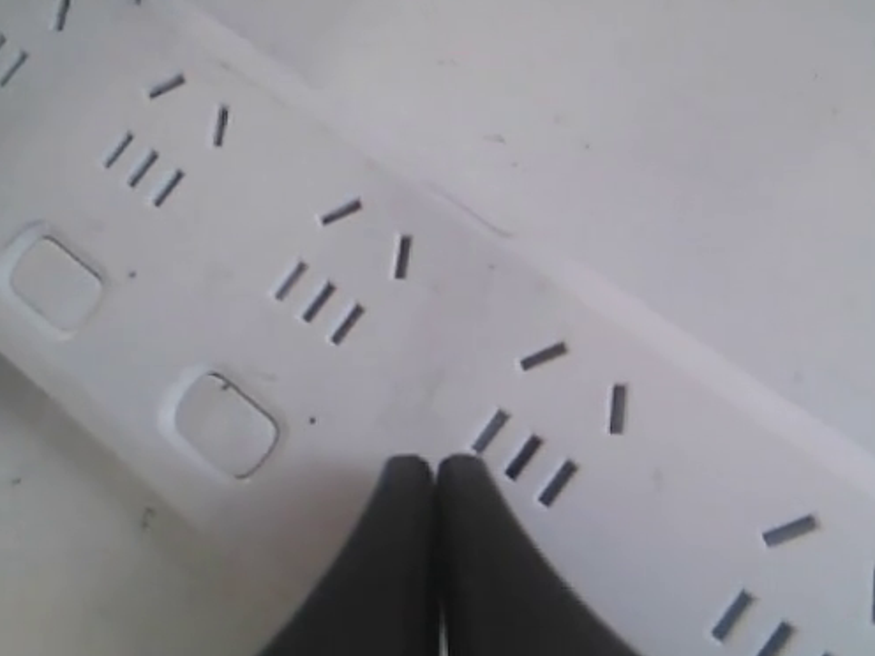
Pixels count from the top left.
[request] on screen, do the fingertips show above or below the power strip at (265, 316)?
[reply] In the 2D image, the fingertips are below the power strip at (265, 316).
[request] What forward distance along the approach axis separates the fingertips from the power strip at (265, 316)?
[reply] Approx. 1.6 inches.
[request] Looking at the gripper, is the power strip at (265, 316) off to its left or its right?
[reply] My answer: left.
